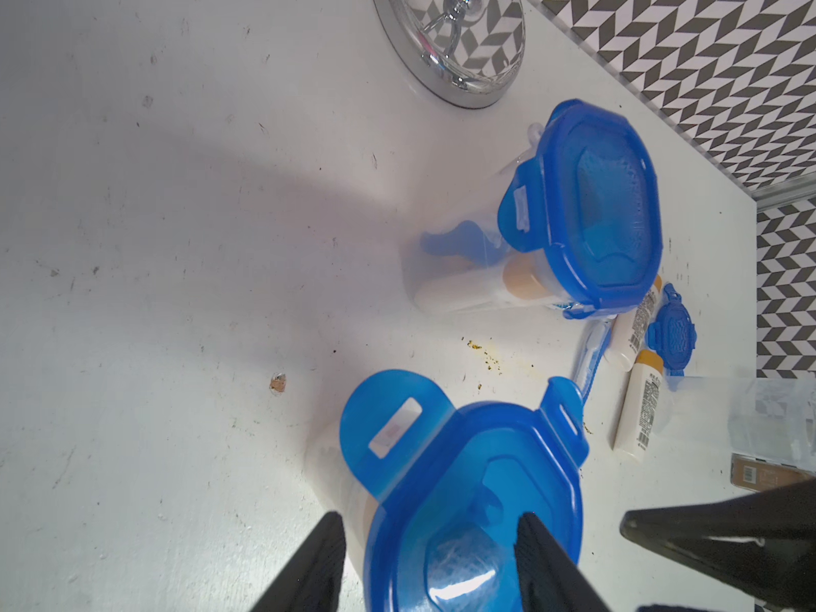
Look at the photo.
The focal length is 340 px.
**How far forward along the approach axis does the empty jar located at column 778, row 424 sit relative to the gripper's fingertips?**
18.4 cm.

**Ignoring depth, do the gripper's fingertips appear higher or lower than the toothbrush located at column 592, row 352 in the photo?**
Lower.

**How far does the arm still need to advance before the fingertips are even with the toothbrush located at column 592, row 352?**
25.2 cm.

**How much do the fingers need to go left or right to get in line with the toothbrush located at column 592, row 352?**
18.7 cm to the right.

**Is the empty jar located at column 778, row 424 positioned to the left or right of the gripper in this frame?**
Right.

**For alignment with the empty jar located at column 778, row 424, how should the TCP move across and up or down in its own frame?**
33.6 cm to the right, 12.8 cm down.

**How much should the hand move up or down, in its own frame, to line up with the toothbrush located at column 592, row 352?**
9.7 cm down.

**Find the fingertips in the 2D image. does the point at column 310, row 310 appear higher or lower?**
Higher.

